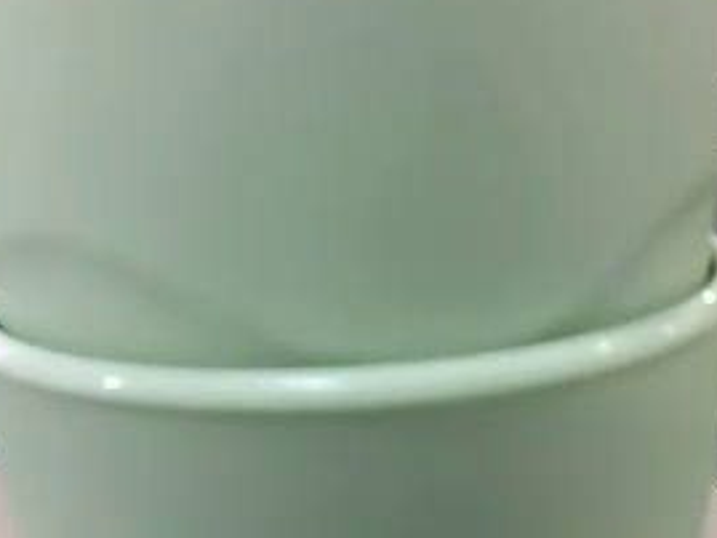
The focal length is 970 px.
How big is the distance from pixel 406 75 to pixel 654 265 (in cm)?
2.7

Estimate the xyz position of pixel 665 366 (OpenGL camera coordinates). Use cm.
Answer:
(2.5, -0.8, -7.6)

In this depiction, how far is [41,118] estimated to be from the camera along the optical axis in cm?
6.9

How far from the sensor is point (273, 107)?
0.06 m

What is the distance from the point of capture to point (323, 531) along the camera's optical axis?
0.07m

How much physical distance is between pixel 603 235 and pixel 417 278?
15 mm

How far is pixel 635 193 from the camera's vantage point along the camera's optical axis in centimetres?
7.1

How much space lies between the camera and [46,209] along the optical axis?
0.07 m

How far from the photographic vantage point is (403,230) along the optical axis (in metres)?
0.07

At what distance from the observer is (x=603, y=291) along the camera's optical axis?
73mm

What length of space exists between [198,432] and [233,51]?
0.03 meters

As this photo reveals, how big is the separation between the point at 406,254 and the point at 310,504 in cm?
2.0

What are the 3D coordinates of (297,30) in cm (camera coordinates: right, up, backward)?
(-0.4, 1.5, -6.1)

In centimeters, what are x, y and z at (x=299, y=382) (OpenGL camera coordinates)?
(-0.4, -0.8, -6.8)

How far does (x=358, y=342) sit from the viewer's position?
6.9 cm

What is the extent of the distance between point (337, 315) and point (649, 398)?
0.03 metres

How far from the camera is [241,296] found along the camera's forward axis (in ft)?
0.23
